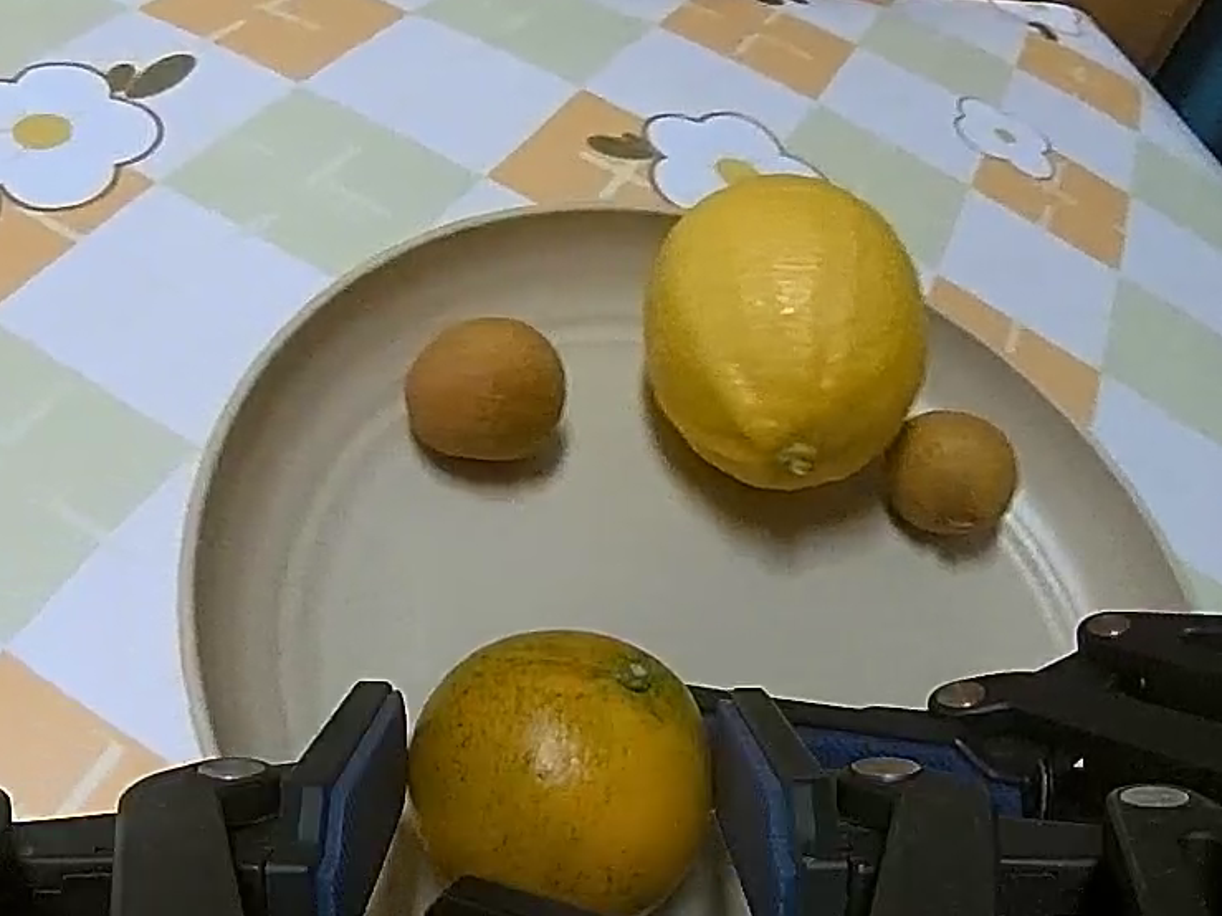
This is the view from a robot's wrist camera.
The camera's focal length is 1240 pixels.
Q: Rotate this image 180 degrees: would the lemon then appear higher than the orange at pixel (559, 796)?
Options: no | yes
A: no
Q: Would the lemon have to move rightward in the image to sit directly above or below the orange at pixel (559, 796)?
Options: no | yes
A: no
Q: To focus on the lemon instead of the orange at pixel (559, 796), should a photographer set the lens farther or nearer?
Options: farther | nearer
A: farther
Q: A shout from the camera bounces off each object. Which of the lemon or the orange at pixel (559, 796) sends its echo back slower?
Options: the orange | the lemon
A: the lemon
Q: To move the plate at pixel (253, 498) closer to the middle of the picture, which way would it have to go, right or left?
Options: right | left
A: right
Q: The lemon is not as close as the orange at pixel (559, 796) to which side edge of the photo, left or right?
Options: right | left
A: left
